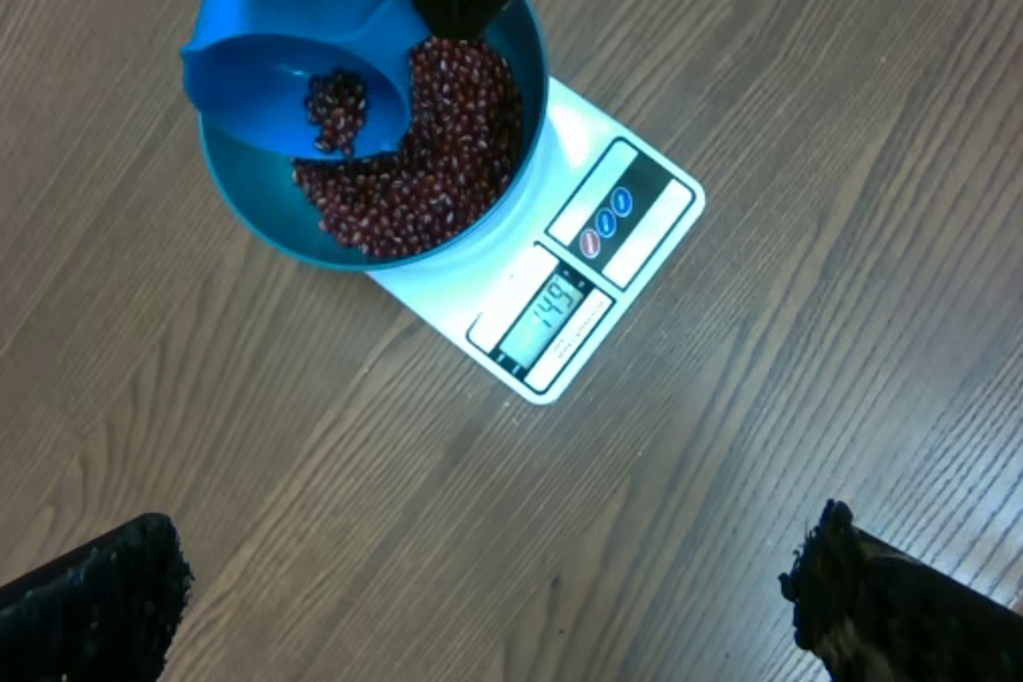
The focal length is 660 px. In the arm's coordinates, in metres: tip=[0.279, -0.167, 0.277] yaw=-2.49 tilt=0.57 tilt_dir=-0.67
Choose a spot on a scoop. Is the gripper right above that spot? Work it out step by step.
Scoop: pixel (303, 17)
Going straight down, the gripper lands at: (579, 426)
Error right in the image ~ -0.087 m
Error up in the image ~ 0.150 m
Image right, in the arm's axes = (cos(yaw), sin(yaw)) = (cos(-2.49), sin(-2.49)) = (-0.795, -0.606)
Image up, in the arm's axes = (-sin(yaw), cos(yaw)) = (0.606, -0.795)
Move = error right * image right + error up * image up = -0.087 * (-0.795, -0.606) + 0.150 * (0.606, -0.795) = (0.160, -0.067) m
Goal = tip + move = (0.279, -0.167) + (0.160, -0.067) = (0.439, -0.234) m
Distance to move = sqrt(0.160**2 + (-0.067)**2) = 0.173 m
Lined up (within 0.02 m)? 0.173 >= 0.02, so no
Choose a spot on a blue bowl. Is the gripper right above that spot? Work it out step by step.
Blue bowl: pixel (262, 192)
Going straight down, the gripper lands at: (579, 426)
Error right in the image ~ -0.155 m
Error up in the image ~ 0.120 m
Image right, in the arm's axes = (cos(yaw), sin(yaw)) = (cos(-2.49), sin(-2.49)) = (-0.795, -0.606)
Image up, in the arm's axes = (-sin(yaw), cos(yaw)) = (0.606, -0.795)
Move = error right * image right + error up * image up = -0.155 * (-0.795, -0.606) + 0.120 * (0.606, -0.795) = (0.196, -0.001) m
Goal = tip + move = (0.279, -0.167) + (0.196, -0.001) = (0.475, -0.168) m
Distance to move = sqrt(0.196**2 + (-0.001)**2) = 0.196 m
Lined up (within 0.02 m)? 0.196 >= 0.02, so no
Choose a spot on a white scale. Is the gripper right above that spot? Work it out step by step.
White scale: pixel (526, 292)
Going straight down, the gripper lands at: (579, 426)
Error right in the image ~ -0.028 m
Error up in the image ~ 0.074 m
Image right, in the arm's axes = (cos(yaw), sin(yaw)) = (cos(-2.49), sin(-2.49)) = (-0.795, -0.606)
Image up, in the arm's axes = (-sin(yaw), cos(yaw)) = (0.606, -0.795)
Move = error right * image right + error up * image up = -0.028 * (-0.795, -0.606) + 0.074 * (0.606, -0.795) = (0.067, -0.042) m
Goal = tip + move = (0.279, -0.167) + (0.067, -0.042) = (0.346, -0.209) m
Distance to move = sqrt(0.067**2 + (-0.042)**2) = 0.079 m
Lined up (within 0.02 m)? 0.079 >= 0.02, so no
